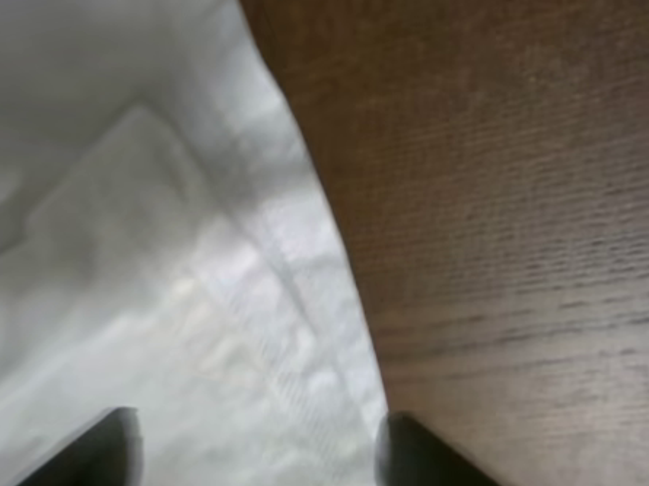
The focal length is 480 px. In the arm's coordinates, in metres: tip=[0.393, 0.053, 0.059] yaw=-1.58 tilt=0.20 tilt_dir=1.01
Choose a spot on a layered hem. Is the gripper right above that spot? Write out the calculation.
Layered hem: at (235, 292)
Spot straight below the gripper: (293, 299)
Error right in the picture ~ -0.020 m
Error up in the picture ~ 0.002 m
Picture right, in the arm's axes = (cos(yaw), sin(yaw)) = (cos(-1.58), sin(-1.58)) = (-0.009, -1.000)
Picture up, in the arm's axes = (-sin(yaw), cos(yaw)) = (1.000, -0.009)
Move = error right * picture right + error up * picture up = -0.020 * (-0.009, -1.000) + 0.002 * (1.000, -0.009) = (0.002, 0.020) m
Goal = tip + move = (0.393, 0.053) + (0.002, 0.020) = (0.395, 0.073) m
Length of the move = sqrt(0.002**2 + 0.020**2) = 0.02010 m
Lined up (within 0.02 m)? 0.02010 >= 0.02, so no
